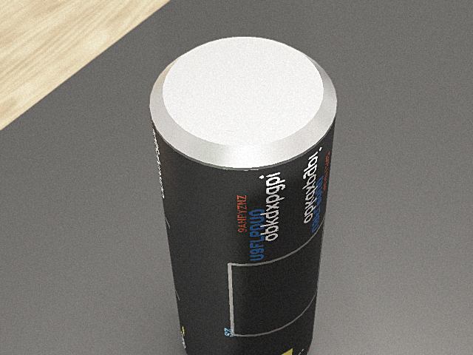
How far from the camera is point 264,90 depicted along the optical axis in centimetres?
22.0

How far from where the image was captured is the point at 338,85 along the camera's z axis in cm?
41.9

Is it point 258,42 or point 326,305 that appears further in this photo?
point 326,305

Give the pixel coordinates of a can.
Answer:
(244, 192)

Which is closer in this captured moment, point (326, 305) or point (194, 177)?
point (194, 177)

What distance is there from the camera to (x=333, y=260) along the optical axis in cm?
34.5

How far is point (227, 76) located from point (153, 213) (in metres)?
0.151

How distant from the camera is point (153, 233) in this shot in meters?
0.357

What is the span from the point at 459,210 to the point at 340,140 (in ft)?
0.223

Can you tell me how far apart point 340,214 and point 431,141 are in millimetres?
67

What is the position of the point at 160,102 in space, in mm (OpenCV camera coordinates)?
(-21, -21, 220)

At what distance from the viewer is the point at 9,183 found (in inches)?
14.89

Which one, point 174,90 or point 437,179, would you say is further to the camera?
point 437,179

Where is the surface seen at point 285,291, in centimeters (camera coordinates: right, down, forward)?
(1.6, 3.7, 25.7)

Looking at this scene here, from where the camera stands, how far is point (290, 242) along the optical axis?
0.779 feet

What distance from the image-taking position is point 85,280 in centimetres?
34.0

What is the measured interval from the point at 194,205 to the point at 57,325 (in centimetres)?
13.0

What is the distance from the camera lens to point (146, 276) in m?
0.341
